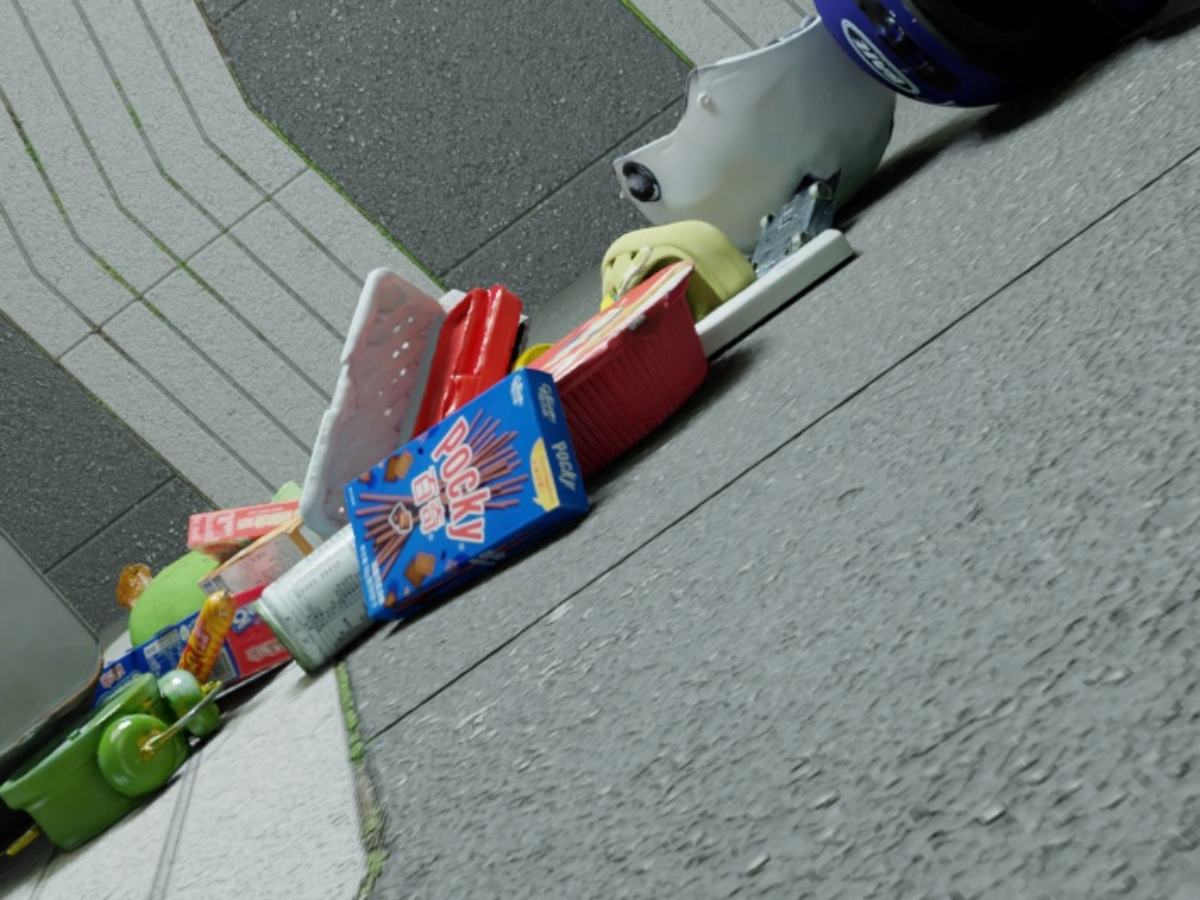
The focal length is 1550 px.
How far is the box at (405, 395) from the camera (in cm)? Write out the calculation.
Opposite edges: (397, 272), (318, 537)
Real size ~ 18.7 cm
Apparent size = sqrt((397 - 318)**2 + (537 - 272)**2) = 277 px
Depth = focal length * real size / apparent size = 1550 * 18.7 / 277 = 104.6 cm
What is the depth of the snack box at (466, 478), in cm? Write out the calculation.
Opposite edges: (356, 550), (571, 433)
Real size ~ 13.6 cm
Apparent size = sqrt((571 - 356)**2 + (550 - 433)**2) = 245 px
Depth = focal length * real size / apparent size = 1550 * 13.6 / 245 = 86.0 cm
